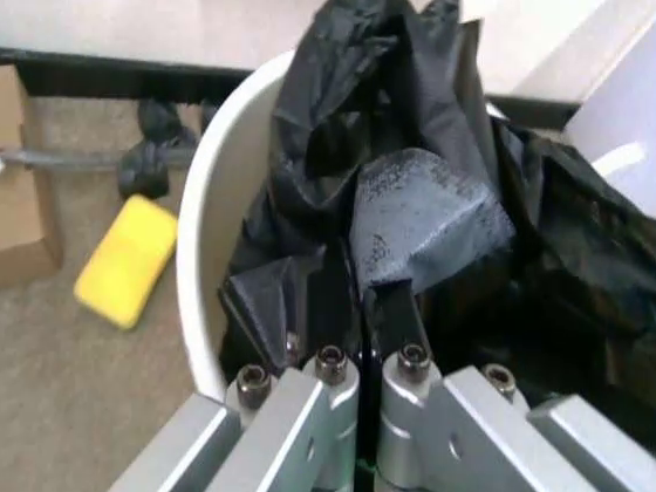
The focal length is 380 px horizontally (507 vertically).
What distance is the point at (115, 221) from the camera at?
426 mm
Less than 170 mm from the camera: is that where the point at (123, 410) is? True or false?
False
How far away does the point at (45, 282) sit from the point where this was shot?
408 mm
How much is the distance from the point at (627, 98) to the point at (115, 221)?
800 mm
Note to self: check how much farther the point at (562, 56) is from the camera than the point at (63, 346).
245 mm
How far off is the point at (171, 308) from whoever took this picture?
438 mm
